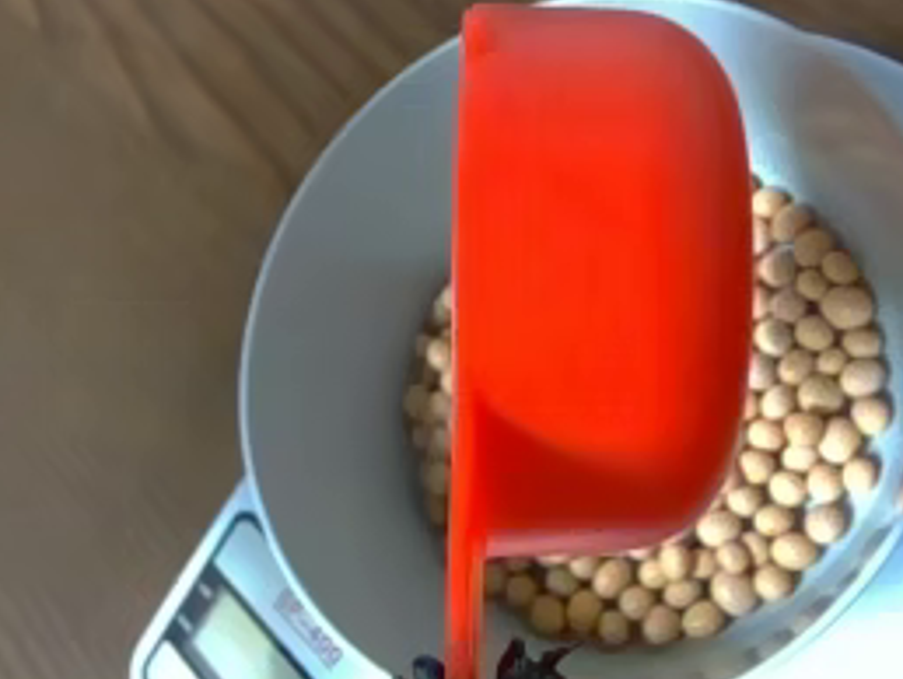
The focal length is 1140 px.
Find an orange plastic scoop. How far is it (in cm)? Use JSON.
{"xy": [603, 236], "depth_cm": 10.2}
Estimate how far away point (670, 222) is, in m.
0.103
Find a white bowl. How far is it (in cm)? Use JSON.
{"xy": [355, 274], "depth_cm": 22.0}
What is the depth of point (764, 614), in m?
0.191
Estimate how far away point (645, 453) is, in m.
0.102
